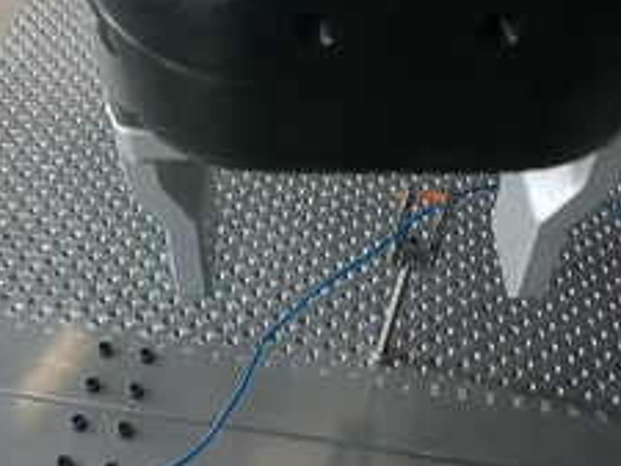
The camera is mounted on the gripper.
Question: Let me check the distance from the thin post at (396, 312) to the surface at (6, 329).
(1) 5.2 centimetres (2) 9.1 centimetres (3) 15.9 centimetres (4) 27.7 centimetres
Answer: (4)

Question: Estimate the true distance between the surface at (263, 233) and the surface at (131, 373).
(1) 33.9 centimetres (2) 17.0 centimetres (3) 67.5 centimetres (4) 134.3 centimetres
Answer: (2)

Question: When you look at this photo, can you tell me which of the two, the surface at (288, 188) or the thin post at (396, 312), is positioned farther away from the camera that took it?
(1) the thin post at (396, 312) (2) the surface at (288, 188)
Answer: (2)

Question: What's the range from the camera to the surface at (263, 233)?
(1) 36.2 centimetres (2) 69.1 centimetres
Answer: (2)

Question: Work out how far the surface at (131, 373) is from the camera's viewpoint.
(1) 101.0 centimetres (2) 175.5 centimetres (3) 58.2 centimetres
Answer: (3)

